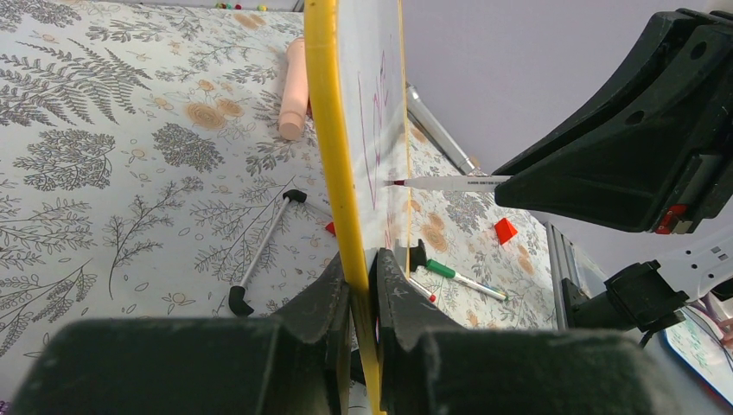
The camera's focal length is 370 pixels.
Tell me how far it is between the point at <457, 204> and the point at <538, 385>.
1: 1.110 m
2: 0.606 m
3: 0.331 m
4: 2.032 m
2
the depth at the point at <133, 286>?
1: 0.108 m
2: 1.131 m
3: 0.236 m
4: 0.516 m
3
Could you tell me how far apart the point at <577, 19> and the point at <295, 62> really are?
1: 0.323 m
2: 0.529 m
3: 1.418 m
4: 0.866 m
2
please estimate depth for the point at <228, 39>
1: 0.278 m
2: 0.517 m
2
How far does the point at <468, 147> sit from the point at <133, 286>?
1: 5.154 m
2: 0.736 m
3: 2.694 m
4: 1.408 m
2
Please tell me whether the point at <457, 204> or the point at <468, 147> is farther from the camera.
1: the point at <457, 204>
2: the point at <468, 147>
2
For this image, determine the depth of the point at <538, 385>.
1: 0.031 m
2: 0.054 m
1
